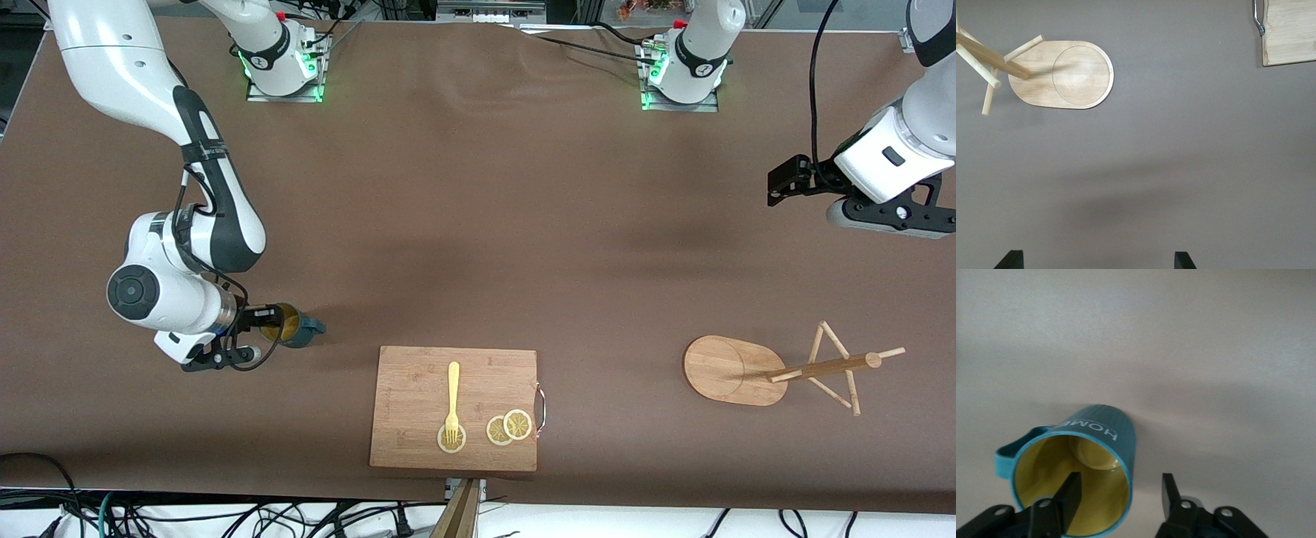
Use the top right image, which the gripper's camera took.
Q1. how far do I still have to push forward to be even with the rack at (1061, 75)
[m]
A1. 0.382 m

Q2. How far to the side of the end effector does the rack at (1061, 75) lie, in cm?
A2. Left by 10.3 cm

